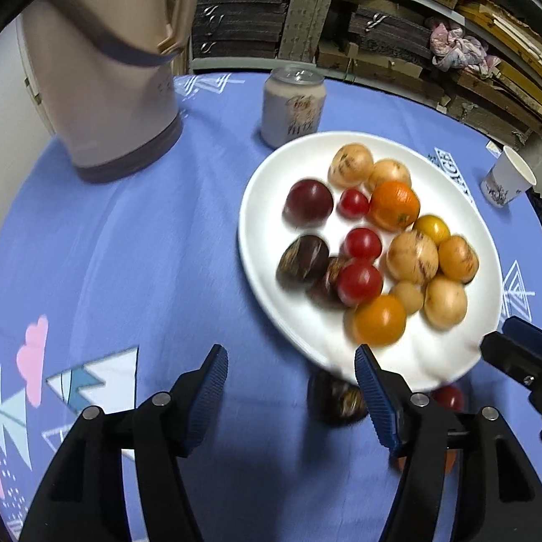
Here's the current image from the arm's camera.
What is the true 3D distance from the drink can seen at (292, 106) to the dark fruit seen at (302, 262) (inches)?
6.4 in

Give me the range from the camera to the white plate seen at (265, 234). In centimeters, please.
Roughly 19.9 cm.

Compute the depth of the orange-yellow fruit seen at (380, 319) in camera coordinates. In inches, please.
It's roughly 6.3 in from the lens.

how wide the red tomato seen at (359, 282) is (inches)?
roughly 1.2 in

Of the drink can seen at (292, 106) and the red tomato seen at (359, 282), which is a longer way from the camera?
The drink can, it's more distant.

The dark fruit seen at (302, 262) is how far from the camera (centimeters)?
I'd say 16.3 cm.

